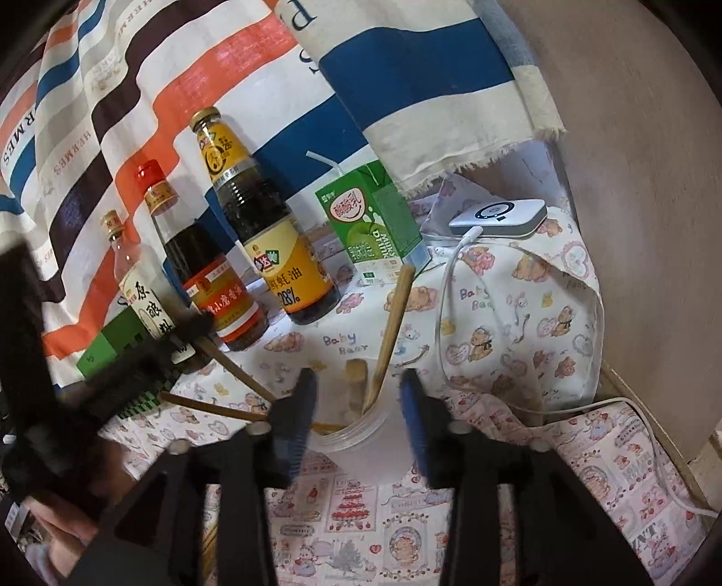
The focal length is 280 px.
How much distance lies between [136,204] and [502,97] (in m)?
0.408

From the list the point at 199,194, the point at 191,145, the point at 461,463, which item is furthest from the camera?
the point at 199,194

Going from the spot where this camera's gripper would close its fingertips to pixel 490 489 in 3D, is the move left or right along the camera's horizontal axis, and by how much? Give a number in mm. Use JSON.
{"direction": "right", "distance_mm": 31}

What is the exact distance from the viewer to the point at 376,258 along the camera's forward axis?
0.250 metres

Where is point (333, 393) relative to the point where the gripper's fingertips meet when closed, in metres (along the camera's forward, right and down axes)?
(0.151, -0.028, 0.058)

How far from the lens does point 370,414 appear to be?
190mm

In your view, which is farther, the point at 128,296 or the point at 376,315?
the point at 128,296

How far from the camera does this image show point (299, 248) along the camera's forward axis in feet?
0.807

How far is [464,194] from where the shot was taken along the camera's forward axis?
0.292 metres

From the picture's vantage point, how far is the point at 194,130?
198 mm

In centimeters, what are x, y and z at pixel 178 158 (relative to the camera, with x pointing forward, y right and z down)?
(25.7, -22.7, -18.3)

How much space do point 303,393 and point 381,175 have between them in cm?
18.6

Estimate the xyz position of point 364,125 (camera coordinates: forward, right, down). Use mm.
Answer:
(157, 4, -120)

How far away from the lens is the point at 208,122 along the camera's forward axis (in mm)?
193

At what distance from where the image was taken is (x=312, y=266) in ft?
0.839

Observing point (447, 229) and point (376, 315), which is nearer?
point (376, 315)

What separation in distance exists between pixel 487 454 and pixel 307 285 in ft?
0.712

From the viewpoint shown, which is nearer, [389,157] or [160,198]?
[389,157]

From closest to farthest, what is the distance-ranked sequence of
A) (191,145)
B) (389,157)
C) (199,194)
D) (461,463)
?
(461,463) → (389,157) → (191,145) → (199,194)

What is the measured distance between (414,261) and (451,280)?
0.036 m

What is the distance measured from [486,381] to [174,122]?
1.473ft

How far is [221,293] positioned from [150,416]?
28.3 cm

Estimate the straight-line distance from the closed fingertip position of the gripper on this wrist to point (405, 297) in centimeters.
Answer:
4.6

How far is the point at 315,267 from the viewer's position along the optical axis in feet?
0.849

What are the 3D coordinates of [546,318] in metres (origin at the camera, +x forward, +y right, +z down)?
(0.243, 0.197, 0.014)

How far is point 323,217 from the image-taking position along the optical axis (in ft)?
0.939

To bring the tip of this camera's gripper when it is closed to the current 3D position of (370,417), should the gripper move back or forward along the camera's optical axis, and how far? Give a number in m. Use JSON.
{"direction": "forward", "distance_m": 0.060}
